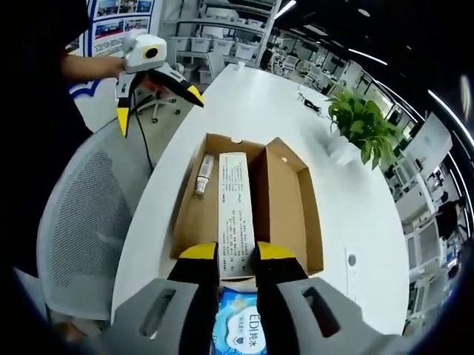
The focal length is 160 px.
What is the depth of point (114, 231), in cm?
33.2
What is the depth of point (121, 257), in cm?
22.5
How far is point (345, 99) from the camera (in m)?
0.461
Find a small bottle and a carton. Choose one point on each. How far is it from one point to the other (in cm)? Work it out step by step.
Small bottle: pixel (202, 175), depth ~ 36.1 cm
Carton: pixel (235, 211), depth ~ 12.5 cm
Gap across the image ~ 8.6 cm
Depth gap = 36.1 - 12.5 = 23.6 cm
Distance = sqrt(gap across the image**2 + depth gap**2) = sqrt(8.6**2 + 23.6**2) = 25.1 cm
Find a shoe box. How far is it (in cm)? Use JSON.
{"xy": [290, 211], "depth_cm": 33.1}
